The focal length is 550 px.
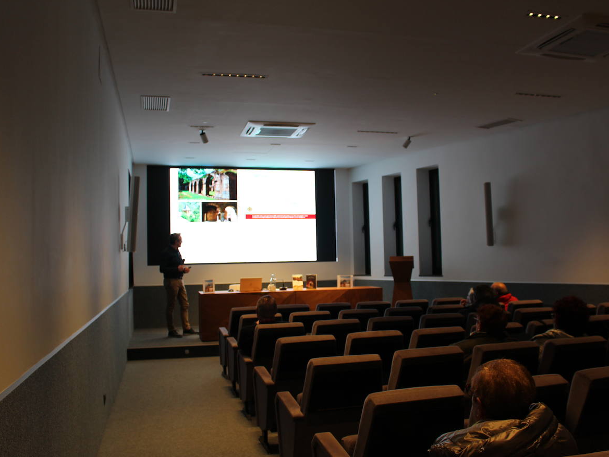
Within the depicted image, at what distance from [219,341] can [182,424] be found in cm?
226

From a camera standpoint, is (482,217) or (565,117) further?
(482,217)

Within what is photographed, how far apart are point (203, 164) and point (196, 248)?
1.81 metres

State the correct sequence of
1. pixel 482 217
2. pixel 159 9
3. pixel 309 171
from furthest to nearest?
pixel 309 171 > pixel 482 217 > pixel 159 9

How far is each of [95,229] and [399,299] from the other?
6.66m

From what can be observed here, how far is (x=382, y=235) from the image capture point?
40.3 ft

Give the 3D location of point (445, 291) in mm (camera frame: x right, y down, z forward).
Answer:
(2703, 1208, 10512)

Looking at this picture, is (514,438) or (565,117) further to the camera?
(565,117)

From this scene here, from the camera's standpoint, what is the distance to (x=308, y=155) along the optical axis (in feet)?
36.8

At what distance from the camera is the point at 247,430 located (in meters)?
4.64

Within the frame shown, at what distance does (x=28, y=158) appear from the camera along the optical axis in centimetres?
209

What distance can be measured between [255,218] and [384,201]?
2.91m

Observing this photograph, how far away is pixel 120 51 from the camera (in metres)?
5.27

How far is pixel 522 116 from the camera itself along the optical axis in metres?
8.13

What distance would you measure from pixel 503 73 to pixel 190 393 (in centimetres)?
497

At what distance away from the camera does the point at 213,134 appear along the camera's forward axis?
901cm

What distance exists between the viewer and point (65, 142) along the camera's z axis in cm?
294

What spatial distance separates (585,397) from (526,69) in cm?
456

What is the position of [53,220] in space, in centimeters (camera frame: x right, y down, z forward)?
(-115, -4, 255)

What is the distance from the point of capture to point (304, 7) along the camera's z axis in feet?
14.2

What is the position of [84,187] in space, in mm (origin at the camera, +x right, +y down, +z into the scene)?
(-1449, -273, 3660)

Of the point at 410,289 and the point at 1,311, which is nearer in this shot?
the point at 1,311

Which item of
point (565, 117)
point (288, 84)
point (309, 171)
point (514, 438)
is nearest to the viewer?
point (514, 438)
